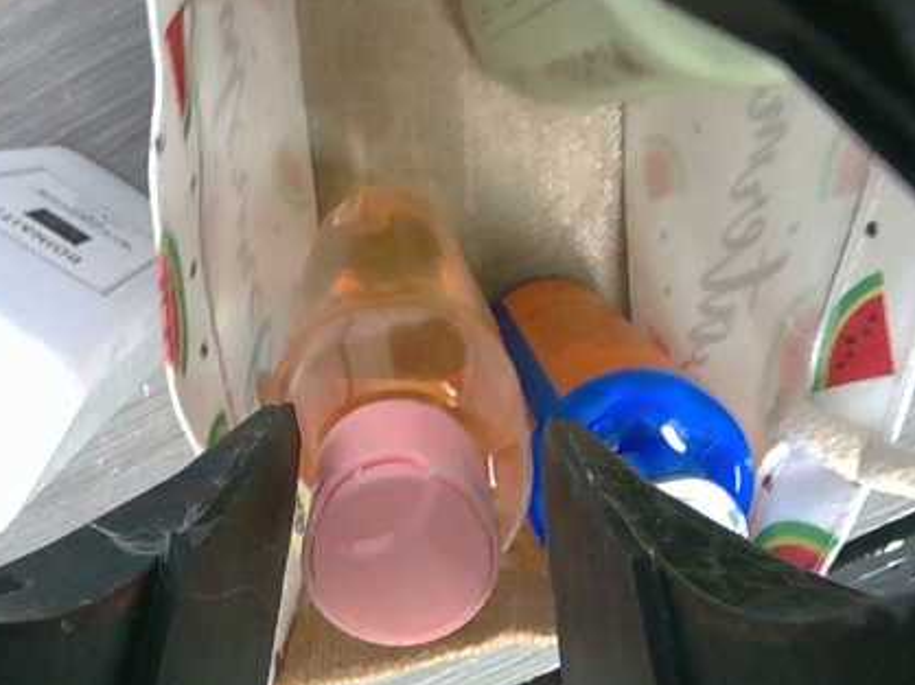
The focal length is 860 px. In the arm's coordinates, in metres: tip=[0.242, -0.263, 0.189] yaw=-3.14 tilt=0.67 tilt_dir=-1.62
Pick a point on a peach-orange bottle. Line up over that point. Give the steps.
Peach-orange bottle: pixel (397, 375)
Spot straight below the gripper: (416, 426)
Offset right in the image ≈ -0.003 m
Offset up in the image ≈ 0.006 m
Image right, in the arm's axes = (cos(yaw), sin(yaw)) = (cos(-3.14), sin(-3.14)) = (-1.000, -0.002)
Image up, in the arm's axes = (-sin(yaw), cos(yaw)) = (0.002, -1.000)
Move = offset right * image right + offset up * image up = -0.003 * (-1.000, -0.002) + 0.006 * (0.002, -1.000) = (0.003, -0.006) m
Target = tip + move = (0.242, -0.263) + (0.003, -0.006) = (0.245, -0.269) m
Distance to move = sqrt(0.003^2 + (-0.006)^2) = 0.007 m
Lined up to begin with (within 0.02 m)? 0.007 < 0.02, so yes
